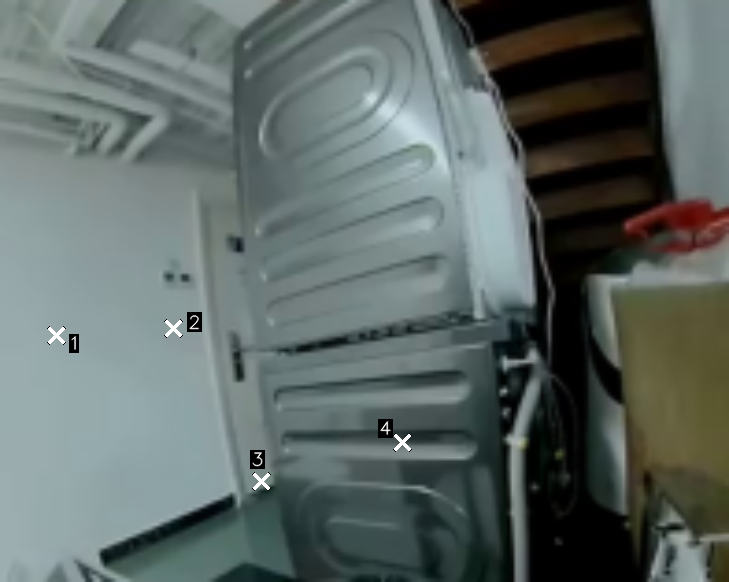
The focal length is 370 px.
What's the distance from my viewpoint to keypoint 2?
2.07 meters
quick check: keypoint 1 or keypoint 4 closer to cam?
keypoint 4
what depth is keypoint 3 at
2.24 meters
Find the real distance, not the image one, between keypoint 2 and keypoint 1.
0.66 meters
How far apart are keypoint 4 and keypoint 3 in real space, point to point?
2.12 meters
